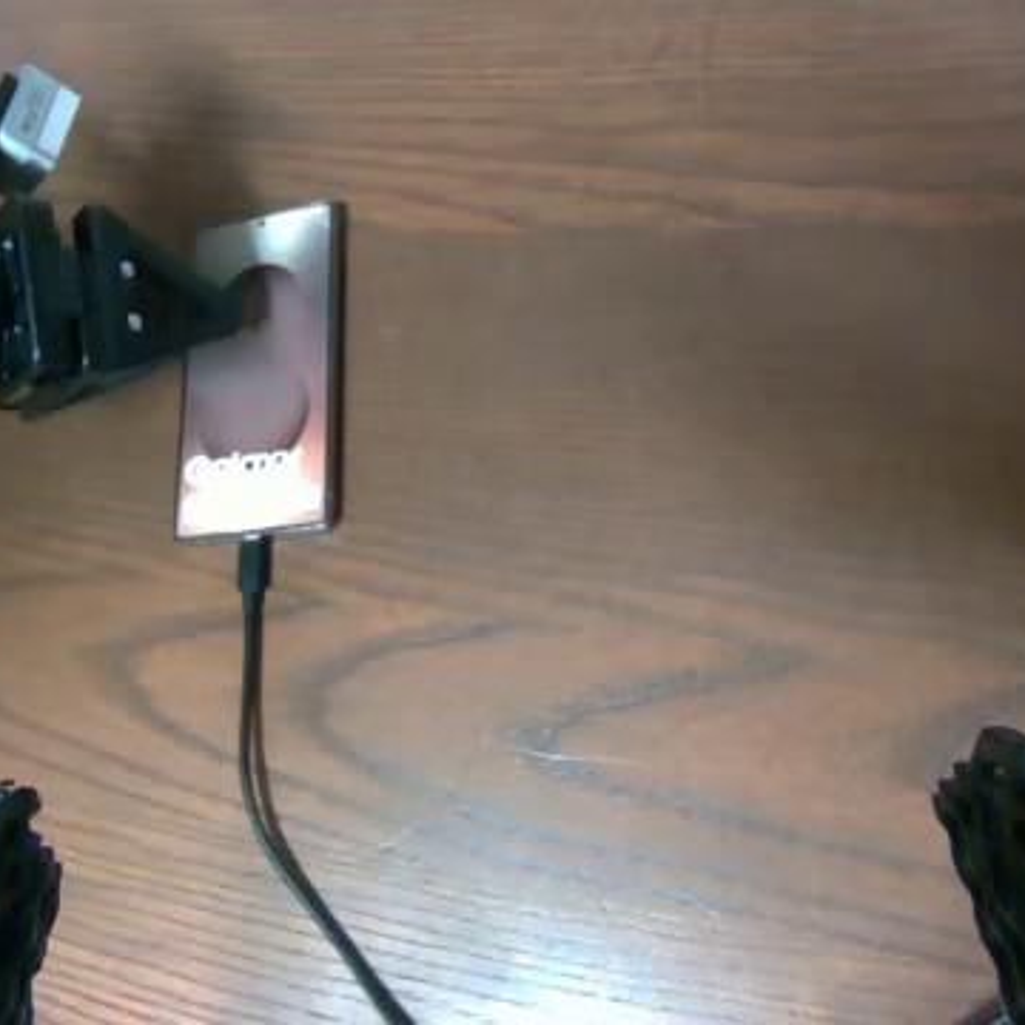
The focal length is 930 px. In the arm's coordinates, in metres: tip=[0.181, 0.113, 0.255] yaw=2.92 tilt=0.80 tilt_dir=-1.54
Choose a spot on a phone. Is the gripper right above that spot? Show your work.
Phone: pixel (263, 380)
Spot straight below the gripper: (640, 839)
Error right in the picture: about -0.159 m
Error up in the picture: about 0.198 m
Picture right, in the arm's axes = (cos(yaw), sin(yaw)) = (cos(2.92), sin(2.92)) = (-0.976, 0.220)
Picture up, in the arm's axes = (-sin(yaw), cos(yaw)) = (-0.220, -0.976)
Move = error right * picture right + error up * picture up = -0.159 * (-0.976, 0.220) + 0.198 * (-0.220, -0.976) = (0.112, -0.228) m
Target = tip + move = (0.181, 0.113) + (0.112, -0.228) = (0.293, -0.115) m
Distance to move = sqrt(0.112^2 + (-0.228)^2) = 0.254 m
Lined up (within 0.02 m)? 0.254 >= 0.02, so no
